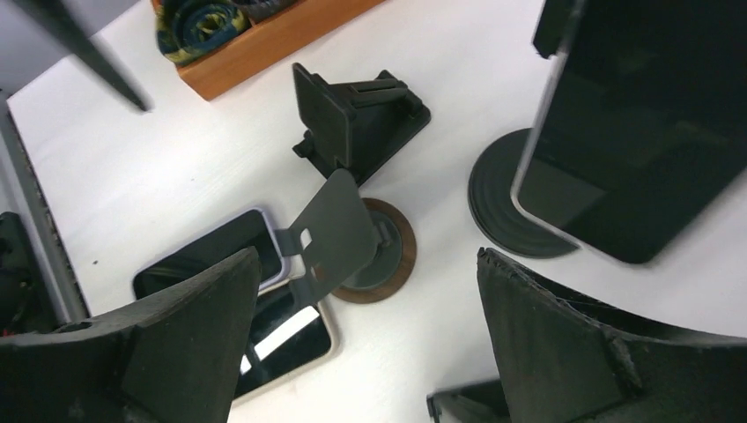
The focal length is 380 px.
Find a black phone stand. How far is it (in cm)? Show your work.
Location: (388, 118)
Opposite edges: (303, 122), (419, 132)
Size in pixels = √((419 - 303)² + (132 - 122)²) = 116 px
True size ≈ 10.5 cm
Distance from the camera = focal length × true size / size in pixels = 380 × 10.5 / 116 = 34.4 cm
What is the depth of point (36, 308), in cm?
37.4
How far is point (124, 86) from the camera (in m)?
0.149
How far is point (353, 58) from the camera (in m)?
0.392
